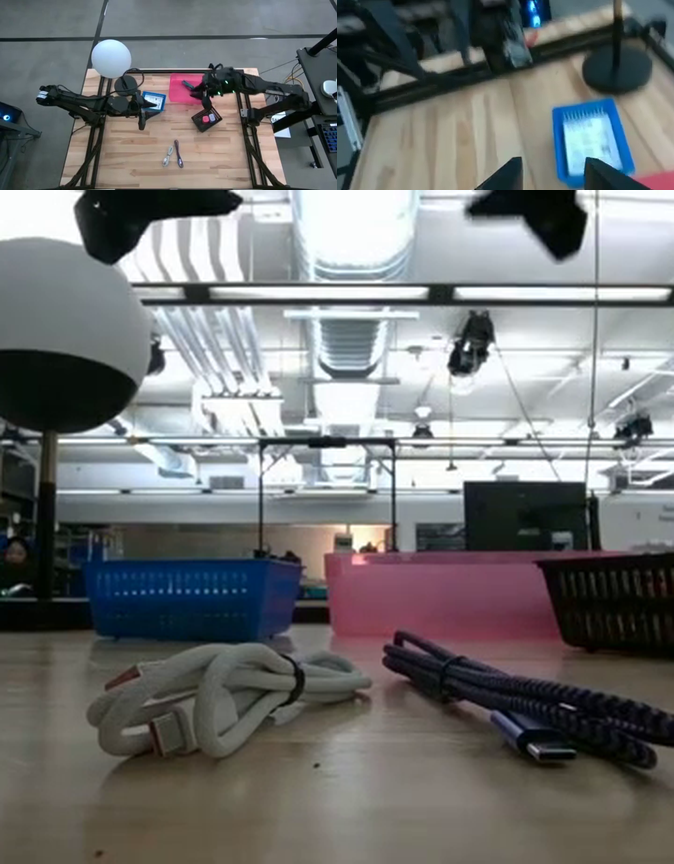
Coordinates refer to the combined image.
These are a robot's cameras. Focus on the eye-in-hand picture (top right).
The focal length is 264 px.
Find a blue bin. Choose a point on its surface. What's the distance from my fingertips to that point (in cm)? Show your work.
Where the fingertips would meet: pixel (558, 171), depth ~ 10.9 cm
Blue bin: pixel (590, 140), depth ~ 45.4 cm
Forward = object depth - fingertip depth = 45.4 - 10.9 = 34.5 cm
Right of the fingertips ~ 8.8 cm
Down from the fingertips ~ 0.5 cm
Total distance = sqrt(forward**2 + right**2 + down**2) = sqrt(34.5**2 + 8.8**2 + 0.5**2) = 35.6 cm
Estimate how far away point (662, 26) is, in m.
0.647
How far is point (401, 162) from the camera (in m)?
0.558
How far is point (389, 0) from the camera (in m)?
0.232
